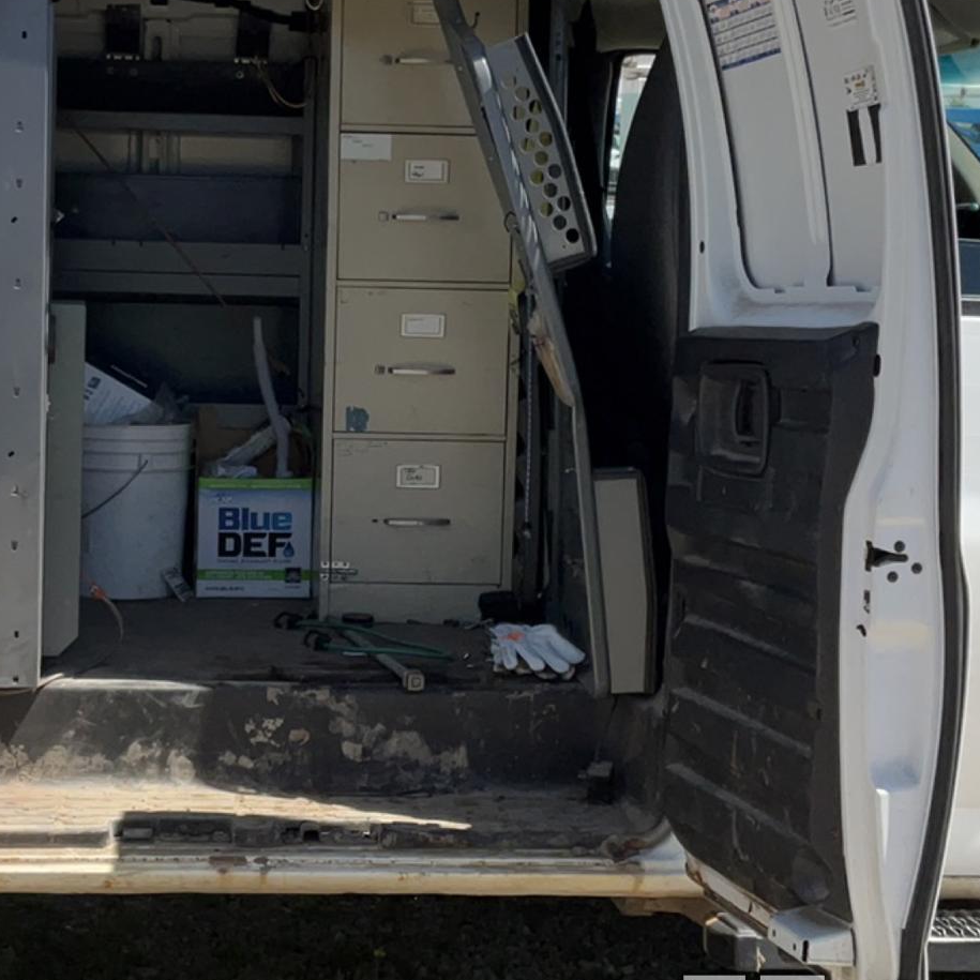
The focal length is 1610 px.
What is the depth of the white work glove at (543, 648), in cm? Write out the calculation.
Endpoints: (489, 650), (585, 653)
Physical size ≈ 24.2 cm
Size in the image = √((585 - 489)² + (653 - 650)²) = 96 px
Distance from the camera = focal length × physical size / size in the image = 1610 × 24.2 / 96 = 405.9 cm
